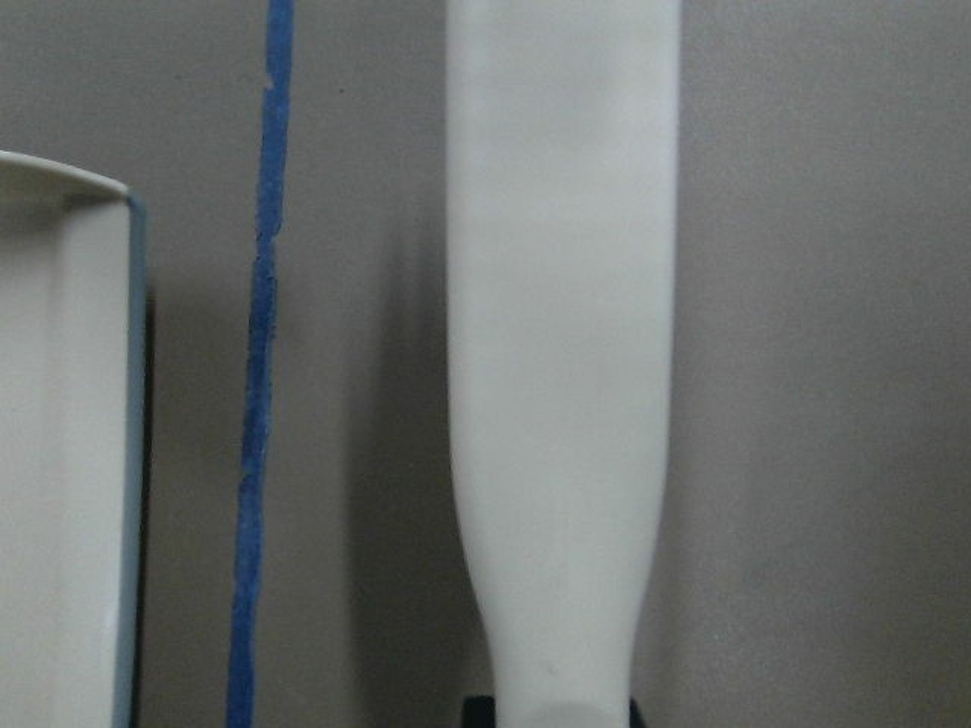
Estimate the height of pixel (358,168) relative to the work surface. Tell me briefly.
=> Pixel (358,168) is 0.0 centimeters above the work surface.
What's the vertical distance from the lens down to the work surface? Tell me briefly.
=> The camera is 25.5 centimeters above the work surface.
